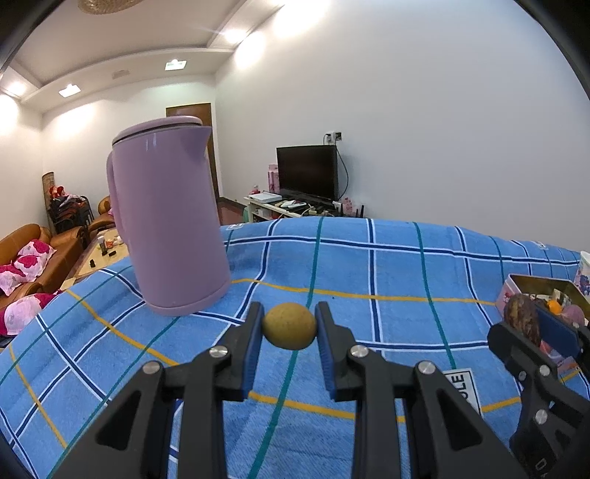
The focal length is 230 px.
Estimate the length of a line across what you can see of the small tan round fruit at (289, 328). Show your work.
Real size ≈ 2.4 cm
Edge pixels: (289, 302), (289, 350)
Size in pixels = 350 - 302 = 48 px
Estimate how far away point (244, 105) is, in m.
2.675
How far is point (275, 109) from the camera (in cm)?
215.8
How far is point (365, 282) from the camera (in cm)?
28.4
